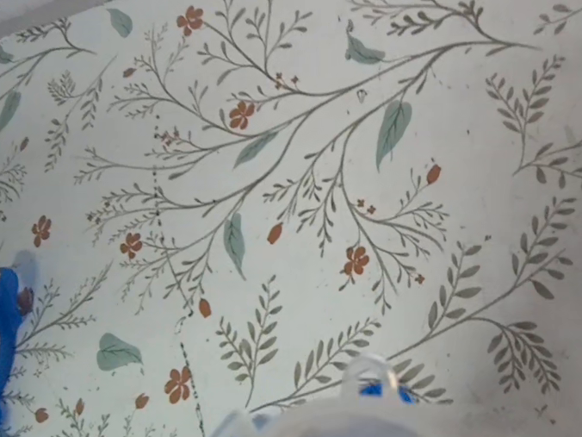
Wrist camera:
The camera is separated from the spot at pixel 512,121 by 24.0 centimeters.
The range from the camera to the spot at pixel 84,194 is 37.9 centimeters.
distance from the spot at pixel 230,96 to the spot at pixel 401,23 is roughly 10.3 centimeters
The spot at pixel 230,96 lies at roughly 33.6 centimeters from the camera.
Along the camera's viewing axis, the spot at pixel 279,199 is 30.0 centimeters out.
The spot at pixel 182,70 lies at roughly 36.2 centimeters from the camera.
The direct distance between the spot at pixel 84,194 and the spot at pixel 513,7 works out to 26.3 centimeters.
